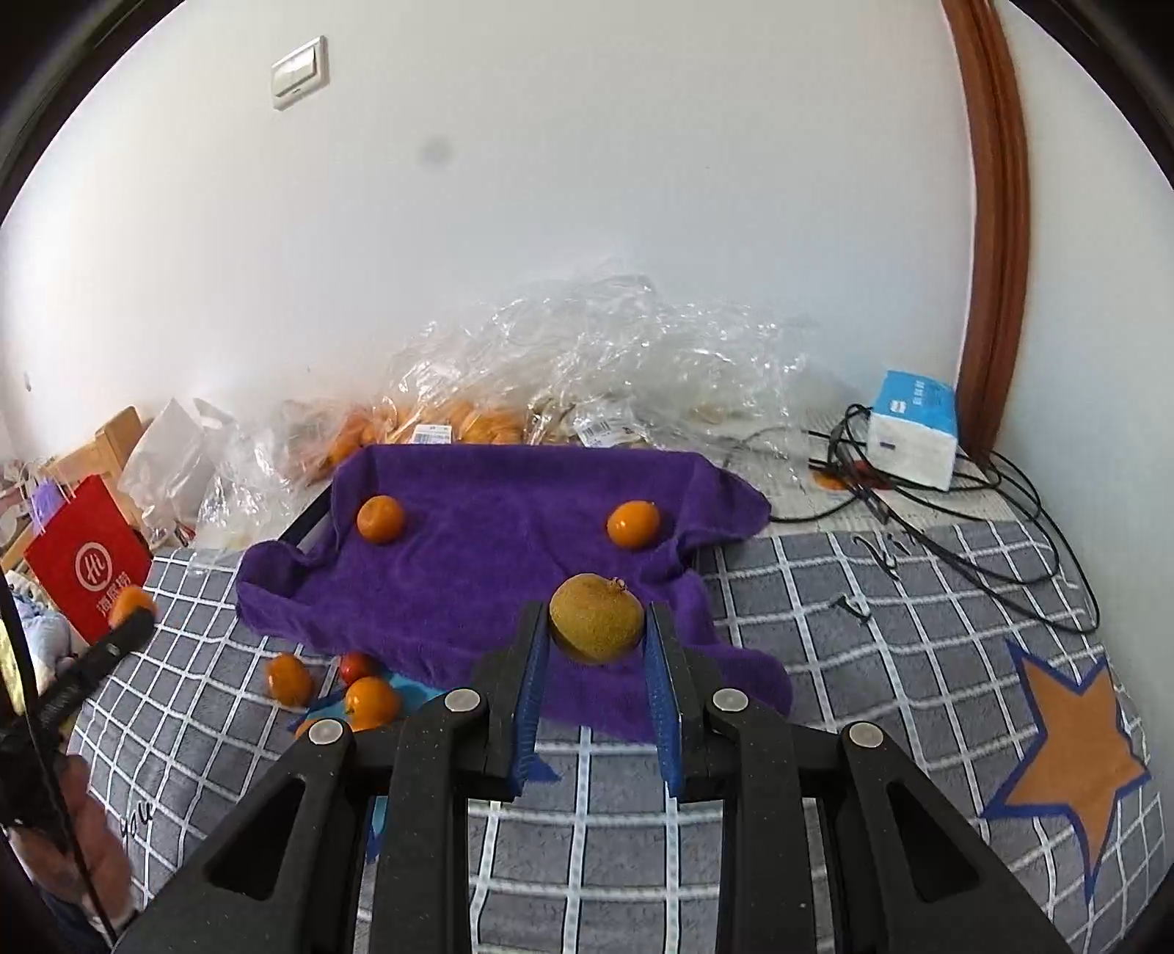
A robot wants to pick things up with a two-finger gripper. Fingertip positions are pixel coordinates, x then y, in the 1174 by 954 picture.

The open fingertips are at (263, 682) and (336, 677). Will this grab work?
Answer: Yes

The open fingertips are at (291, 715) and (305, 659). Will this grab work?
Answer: Yes

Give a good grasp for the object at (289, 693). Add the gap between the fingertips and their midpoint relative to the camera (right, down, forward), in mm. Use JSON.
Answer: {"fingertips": [[272, 715], [319, 659]], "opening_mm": 54, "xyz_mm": [-193, 121, 226]}

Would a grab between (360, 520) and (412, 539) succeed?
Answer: Yes

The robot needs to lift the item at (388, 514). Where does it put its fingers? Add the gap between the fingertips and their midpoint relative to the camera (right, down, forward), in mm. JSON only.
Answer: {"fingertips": [[350, 562], [420, 498]], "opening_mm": 85, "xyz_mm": [-171, 24, 342]}

